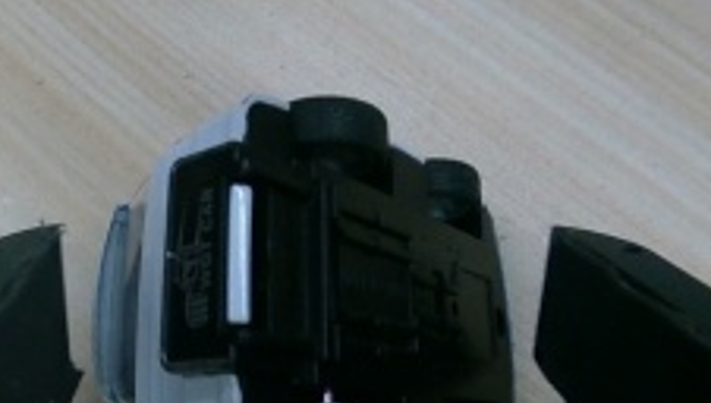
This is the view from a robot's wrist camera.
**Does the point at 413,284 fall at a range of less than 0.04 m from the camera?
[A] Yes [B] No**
B

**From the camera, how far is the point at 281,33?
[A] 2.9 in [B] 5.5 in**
B

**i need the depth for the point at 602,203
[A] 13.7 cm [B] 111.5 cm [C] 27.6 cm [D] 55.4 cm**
A

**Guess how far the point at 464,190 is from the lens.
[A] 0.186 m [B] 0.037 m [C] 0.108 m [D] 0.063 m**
C

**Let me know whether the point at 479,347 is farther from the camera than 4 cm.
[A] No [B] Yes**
B

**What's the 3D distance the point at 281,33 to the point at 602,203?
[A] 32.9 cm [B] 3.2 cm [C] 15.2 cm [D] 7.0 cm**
D

